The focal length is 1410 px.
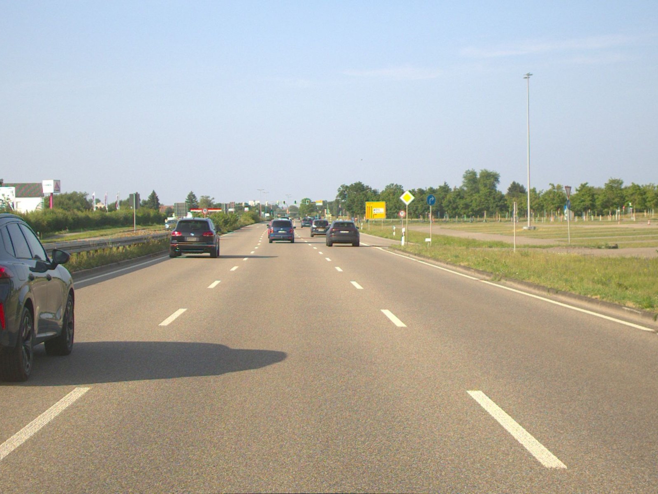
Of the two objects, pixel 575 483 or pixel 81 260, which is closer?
pixel 575 483

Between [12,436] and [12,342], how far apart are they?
2.03m

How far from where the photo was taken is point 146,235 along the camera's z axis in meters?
57.4

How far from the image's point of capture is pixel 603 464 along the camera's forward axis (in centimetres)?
911

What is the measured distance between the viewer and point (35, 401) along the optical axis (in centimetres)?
1193

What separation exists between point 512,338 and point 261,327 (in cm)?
369

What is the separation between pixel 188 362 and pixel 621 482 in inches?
300

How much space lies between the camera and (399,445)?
9771mm

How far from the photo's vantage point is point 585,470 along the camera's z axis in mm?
8895

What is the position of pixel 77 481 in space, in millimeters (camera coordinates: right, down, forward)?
(-1491, 1381, 8327)

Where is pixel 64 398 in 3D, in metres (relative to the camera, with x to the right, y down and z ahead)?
(-2.28, 1.29, 12.10)

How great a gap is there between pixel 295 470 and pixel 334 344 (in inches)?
360

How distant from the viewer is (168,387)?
1295cm

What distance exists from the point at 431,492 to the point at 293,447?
1.82 m

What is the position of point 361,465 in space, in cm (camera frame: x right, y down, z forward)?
(20, 137, 893)

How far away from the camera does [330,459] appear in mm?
9076

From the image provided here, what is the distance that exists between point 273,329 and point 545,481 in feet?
38.3

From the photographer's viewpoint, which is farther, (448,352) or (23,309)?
(448,352)

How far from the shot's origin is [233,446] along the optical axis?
9643mm

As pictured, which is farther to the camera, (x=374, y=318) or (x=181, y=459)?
(x=374, y=318)

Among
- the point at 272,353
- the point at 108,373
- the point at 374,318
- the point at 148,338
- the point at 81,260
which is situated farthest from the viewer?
the point at 81,260

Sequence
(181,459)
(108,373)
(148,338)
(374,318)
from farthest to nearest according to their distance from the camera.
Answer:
(374,318) > (148,338) > (108,373) > (181,459)

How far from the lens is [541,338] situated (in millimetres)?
19032
